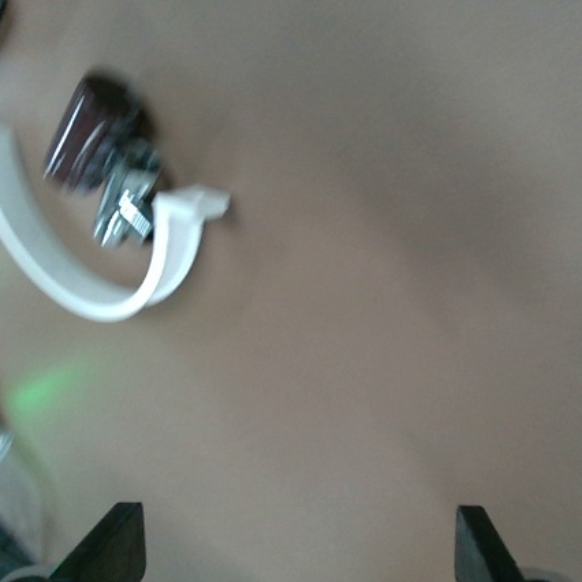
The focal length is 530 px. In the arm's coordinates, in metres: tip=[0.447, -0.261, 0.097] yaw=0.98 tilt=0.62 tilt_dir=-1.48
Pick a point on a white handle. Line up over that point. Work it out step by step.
White handle: pixel (182, 211)
Where the gripper would land: (420, 377)
Offset right in the image: about -0.114 m
Offset up in the image: about 0.070 m
Image right, in the arm's axes = (cos(yaw), sin(yaw)) = (cos(0.98), sin(0.98)) = (0.557, 0.830)
Image up, in the arm's axes = (-sin(yaw), cos(yaw)) = (-0.830, 0.557)
Move = offset right * image right + offset up * image up = -0.114 * (0.557, 0.830) + 0.070 * (-0.830, 0.557) = (-0.122, -0.056) m
Target = tip + move = (0.447, -0.261) + (-0.122, -0.056) = (0.325, -0.317) m
Distance to move = sqrt((-0.122)^2 + (-0.056)^2) = 0.134 m
Already lined up (within 0.02 m)? 0.134 >= 0.02, so no
